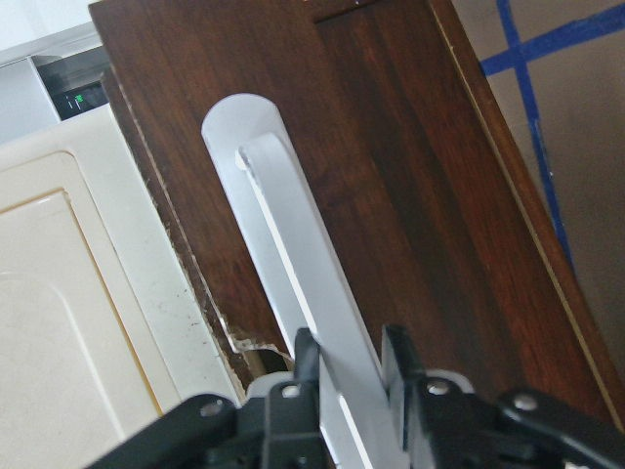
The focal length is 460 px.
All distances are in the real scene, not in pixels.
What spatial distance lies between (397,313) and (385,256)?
2.3 cm

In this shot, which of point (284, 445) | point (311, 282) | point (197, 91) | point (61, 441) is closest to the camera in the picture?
point (284, 445)

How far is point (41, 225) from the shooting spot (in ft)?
0.787

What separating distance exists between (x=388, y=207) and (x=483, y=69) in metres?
0.144

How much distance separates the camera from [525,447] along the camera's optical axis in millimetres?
99

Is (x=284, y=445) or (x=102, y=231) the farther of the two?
(x=102, y=231)

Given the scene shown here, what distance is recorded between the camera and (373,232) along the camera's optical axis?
0.593 ft

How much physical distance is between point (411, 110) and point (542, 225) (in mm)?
104

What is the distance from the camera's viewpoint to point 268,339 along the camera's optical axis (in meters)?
0.169

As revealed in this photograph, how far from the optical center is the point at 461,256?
0.265 metres

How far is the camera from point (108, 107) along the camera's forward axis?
251 millimetres

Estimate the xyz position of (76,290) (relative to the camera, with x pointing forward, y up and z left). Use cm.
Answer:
(24.1, -3.0, 12.8)

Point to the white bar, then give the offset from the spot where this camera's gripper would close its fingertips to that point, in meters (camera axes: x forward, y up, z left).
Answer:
(294, 235), offset (-0.023, 0.038, 0.019)

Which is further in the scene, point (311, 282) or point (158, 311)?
point (158, 311)

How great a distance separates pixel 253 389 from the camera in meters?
0.127

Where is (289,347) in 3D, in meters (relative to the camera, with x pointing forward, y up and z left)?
(0.159, -0.040, 0.011)

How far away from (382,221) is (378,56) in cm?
13.1

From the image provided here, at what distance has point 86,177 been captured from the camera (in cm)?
24.5
